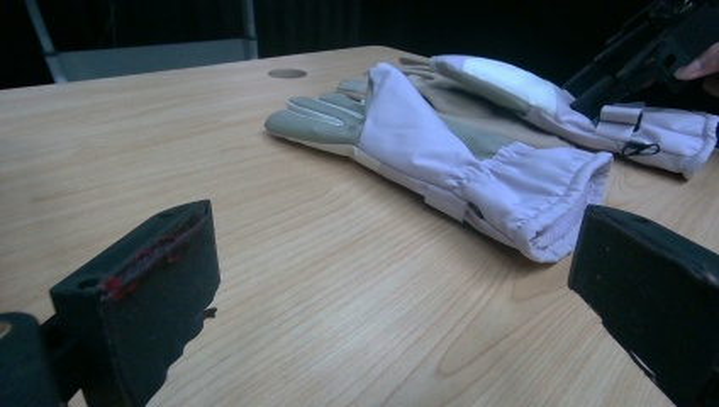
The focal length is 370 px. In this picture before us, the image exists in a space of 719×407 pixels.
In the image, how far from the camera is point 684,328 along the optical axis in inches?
2.45

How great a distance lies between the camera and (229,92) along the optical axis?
1.313 ft

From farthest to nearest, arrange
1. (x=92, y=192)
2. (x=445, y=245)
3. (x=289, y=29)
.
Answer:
(x=289, y=29), (x=92, y=192), (x=445, y=245)

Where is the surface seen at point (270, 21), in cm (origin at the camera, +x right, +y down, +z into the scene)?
(-27.3, -56.0, 112.3)

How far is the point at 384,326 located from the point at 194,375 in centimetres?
7.6

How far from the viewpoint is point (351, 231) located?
0.211 metres

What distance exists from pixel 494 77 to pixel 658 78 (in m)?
0.126

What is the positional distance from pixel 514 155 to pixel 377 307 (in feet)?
0.443

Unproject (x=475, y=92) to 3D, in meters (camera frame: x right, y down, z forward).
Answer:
(0.111, -0.107, 0.353)

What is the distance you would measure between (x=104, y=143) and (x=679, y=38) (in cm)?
44.8

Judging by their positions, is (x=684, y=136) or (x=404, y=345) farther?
(x=684, y=136)

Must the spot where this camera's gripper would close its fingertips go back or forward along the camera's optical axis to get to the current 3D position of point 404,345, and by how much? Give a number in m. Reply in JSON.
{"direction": "forward", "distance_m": 0.037}

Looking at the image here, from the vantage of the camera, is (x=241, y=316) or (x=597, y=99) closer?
(x=241, y=316)

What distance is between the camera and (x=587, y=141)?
12.65 inches

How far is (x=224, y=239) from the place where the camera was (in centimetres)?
19.8

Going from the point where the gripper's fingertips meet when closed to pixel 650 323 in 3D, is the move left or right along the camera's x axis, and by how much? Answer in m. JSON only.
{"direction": "right", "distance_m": 0.045}

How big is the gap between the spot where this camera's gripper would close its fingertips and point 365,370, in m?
0.063

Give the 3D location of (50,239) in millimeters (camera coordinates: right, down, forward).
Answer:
(-160, 19, 189)

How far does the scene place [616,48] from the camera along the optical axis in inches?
13.57

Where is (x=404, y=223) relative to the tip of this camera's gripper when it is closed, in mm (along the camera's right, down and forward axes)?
(17, 4, 107)

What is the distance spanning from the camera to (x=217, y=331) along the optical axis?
150 mm

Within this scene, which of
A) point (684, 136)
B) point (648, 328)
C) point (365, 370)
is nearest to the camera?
point (648, 328)

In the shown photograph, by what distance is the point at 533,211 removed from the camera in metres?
0.187

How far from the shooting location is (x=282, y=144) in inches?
11.77

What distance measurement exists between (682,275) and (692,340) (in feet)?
0.035

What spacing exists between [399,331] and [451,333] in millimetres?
23

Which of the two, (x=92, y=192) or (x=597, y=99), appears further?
(x=597, y=99)
